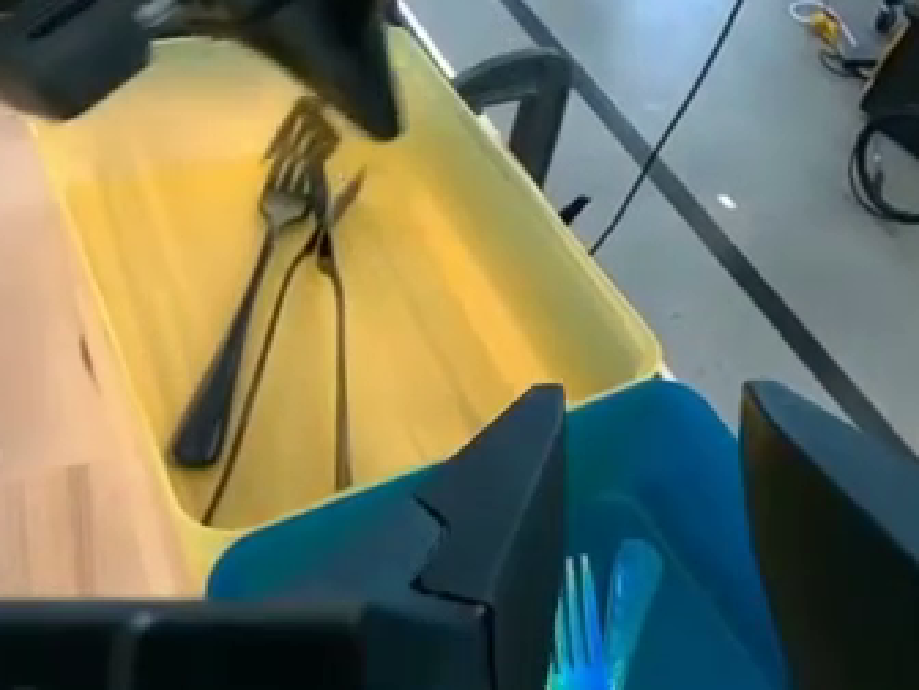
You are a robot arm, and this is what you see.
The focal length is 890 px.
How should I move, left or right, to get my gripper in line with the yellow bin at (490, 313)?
It's left for the yellow bin at (490, 313).
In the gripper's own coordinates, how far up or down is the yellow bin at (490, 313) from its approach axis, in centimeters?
It's 11.8 cm down.
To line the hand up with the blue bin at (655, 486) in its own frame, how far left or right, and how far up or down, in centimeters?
Move the gripper 2.1 cm right and 16.3 cm down.
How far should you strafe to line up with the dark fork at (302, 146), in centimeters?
15.9 cm left, roughly.
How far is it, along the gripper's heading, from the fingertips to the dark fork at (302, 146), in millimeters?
365 mm.
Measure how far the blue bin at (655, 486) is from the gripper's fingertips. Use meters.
It's 0.274 m.
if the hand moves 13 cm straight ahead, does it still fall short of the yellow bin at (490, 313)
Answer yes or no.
yes
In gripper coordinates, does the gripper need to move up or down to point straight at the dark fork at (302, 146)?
Move the gripper down.
